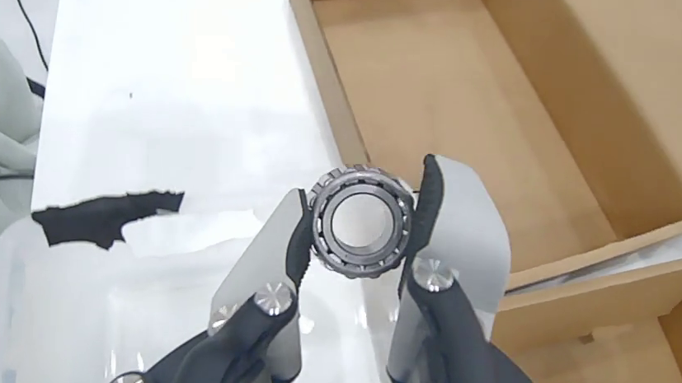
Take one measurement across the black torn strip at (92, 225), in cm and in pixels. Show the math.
Actual span ~ 6.5 cm
Opposite edges: (44, 235), (179, 208)
Apparent span = sqrt((179 - 44)**2 + (235 - 208)**2) = 138 px
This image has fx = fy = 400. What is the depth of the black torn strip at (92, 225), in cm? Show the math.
Depth = focal length * actual span / apparent span = 400 * 6.5 / 138 = 18.8 cm
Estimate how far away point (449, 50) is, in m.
0.37
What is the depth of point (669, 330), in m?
0.28
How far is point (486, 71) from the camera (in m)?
0.37
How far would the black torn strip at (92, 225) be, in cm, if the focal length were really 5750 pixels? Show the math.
Depth = focal length * actual span / apparent span = 5750 * 6.5 / 138 = 270.8 cm
